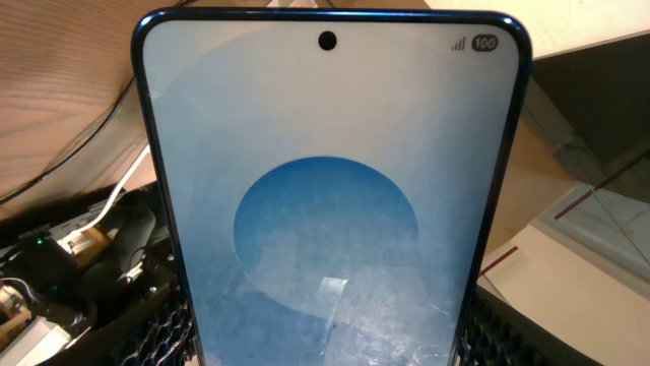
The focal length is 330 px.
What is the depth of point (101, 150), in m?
0.427
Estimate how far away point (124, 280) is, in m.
0.417
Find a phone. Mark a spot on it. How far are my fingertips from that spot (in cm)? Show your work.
Where the fingertips would meet: pixel (324, 300), depth ≈ 9.5 cm
Phone: pixel (330, 115), depth ≈ 7.0 cm
Forward = object depth − fingertip depth = 7.0 − 9.5 = -2.5 cm
Right of the fingertips ≈ 0.2 cm
Down from the fingertips ≈ -4.8 cm
Distance = √(forward² + right² + down²) = √((-2.5)² + 0.2² + (-4.8)²) = 5.4 cm
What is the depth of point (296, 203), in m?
0.078
